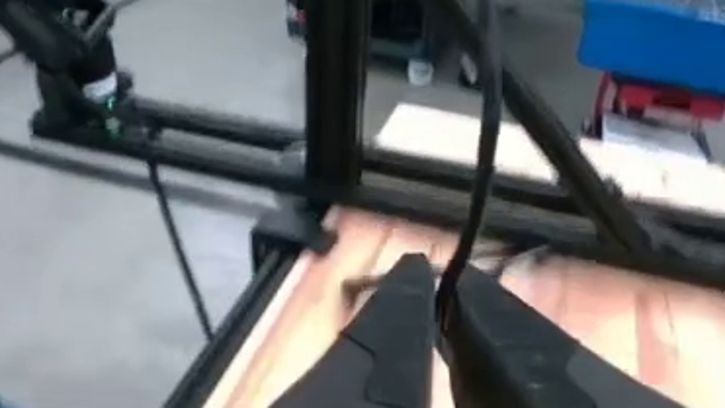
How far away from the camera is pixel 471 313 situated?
0.085 m

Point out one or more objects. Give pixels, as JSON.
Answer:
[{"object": "single strand", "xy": [473, 215]}]

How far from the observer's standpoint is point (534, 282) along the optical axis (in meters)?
0.434

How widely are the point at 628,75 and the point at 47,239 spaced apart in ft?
5.312

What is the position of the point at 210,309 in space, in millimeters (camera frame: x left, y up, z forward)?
(335, -232, 1419)

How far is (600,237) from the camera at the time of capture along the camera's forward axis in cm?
44.7

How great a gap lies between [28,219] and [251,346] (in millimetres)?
1498

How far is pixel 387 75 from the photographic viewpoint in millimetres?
2403

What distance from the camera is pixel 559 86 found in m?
2.381

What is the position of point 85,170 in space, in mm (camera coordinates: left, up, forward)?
(793, 97, 1826)

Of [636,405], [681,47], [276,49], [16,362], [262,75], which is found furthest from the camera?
[276,49]

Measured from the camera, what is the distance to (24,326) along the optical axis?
136.4 cm

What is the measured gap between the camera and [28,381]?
1252mm

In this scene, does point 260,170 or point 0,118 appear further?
point 0,118

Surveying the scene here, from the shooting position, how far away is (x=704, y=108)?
1.765 metres

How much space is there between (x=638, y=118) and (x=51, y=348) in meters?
1.727

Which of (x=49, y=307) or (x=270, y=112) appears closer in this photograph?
(x=49, y=307)

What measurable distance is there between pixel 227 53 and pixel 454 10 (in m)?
2.295
